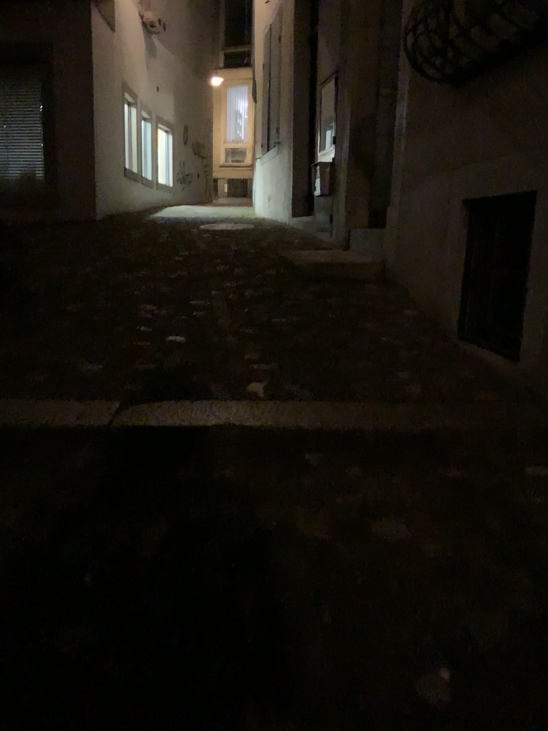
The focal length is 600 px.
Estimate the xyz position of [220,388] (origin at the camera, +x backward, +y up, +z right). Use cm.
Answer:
(-252, -13, -22)

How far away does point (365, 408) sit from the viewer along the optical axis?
7.76 feet

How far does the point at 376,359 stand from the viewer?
2938 millimetres

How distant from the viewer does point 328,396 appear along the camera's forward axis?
249 centimetres

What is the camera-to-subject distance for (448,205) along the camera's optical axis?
3346 millimetres

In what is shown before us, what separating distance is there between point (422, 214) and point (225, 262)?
68.2 inches

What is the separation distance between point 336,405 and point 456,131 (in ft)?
5.88

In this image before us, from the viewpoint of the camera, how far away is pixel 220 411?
226 cm

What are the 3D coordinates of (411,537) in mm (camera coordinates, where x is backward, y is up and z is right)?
(-1778, -528, 407)

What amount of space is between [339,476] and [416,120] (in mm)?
2623

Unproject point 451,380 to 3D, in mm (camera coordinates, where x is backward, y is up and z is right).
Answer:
(-2738, -101, 807)

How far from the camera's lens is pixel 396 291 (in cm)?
417

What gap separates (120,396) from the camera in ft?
7.84

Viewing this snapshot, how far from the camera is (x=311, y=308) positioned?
372 cm

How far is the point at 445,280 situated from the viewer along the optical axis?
3412mm
